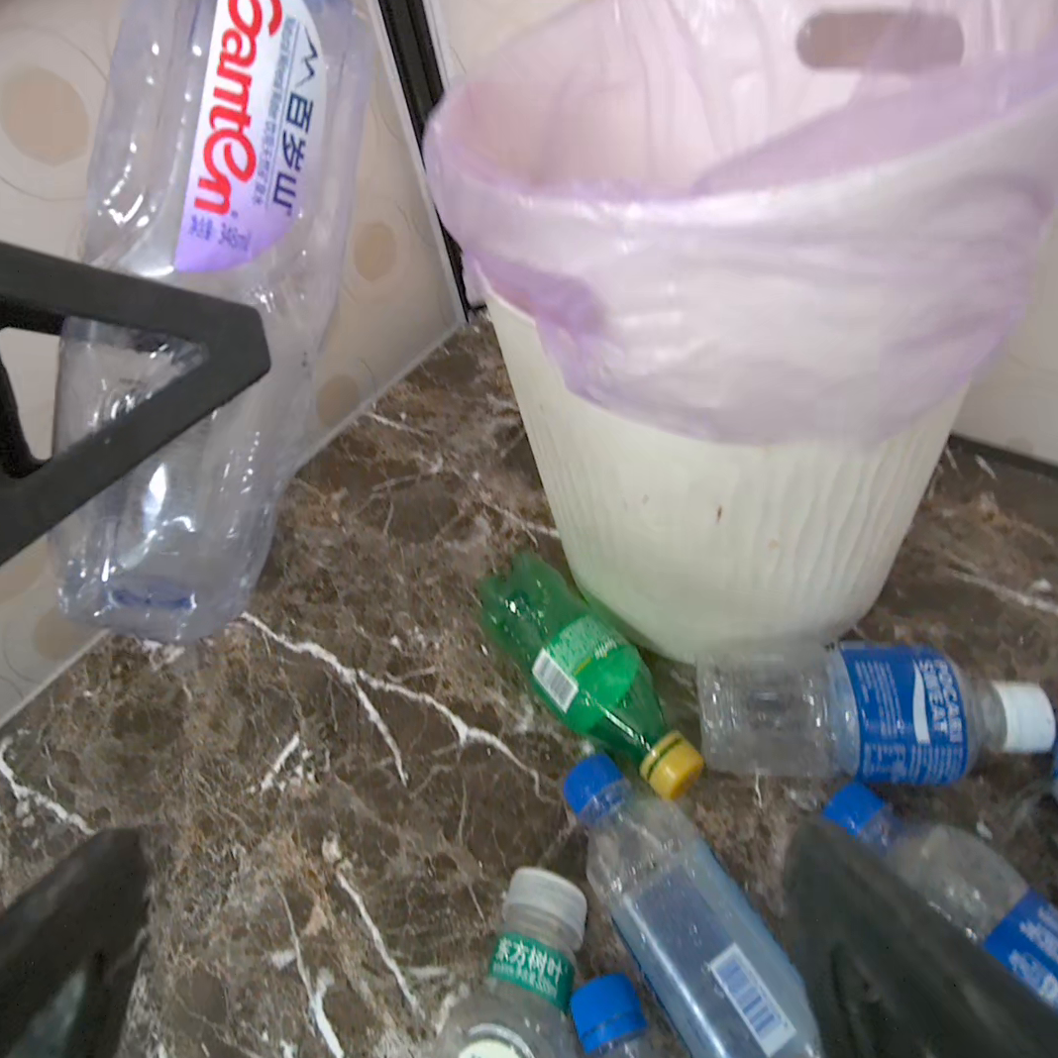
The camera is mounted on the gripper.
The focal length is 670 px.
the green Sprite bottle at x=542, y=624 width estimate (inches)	2.2
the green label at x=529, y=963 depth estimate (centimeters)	30.5
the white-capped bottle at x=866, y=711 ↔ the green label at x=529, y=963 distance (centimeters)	19.5
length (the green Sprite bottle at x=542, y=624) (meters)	0.162
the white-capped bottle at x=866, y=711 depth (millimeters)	323
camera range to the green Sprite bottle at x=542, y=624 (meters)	0.403
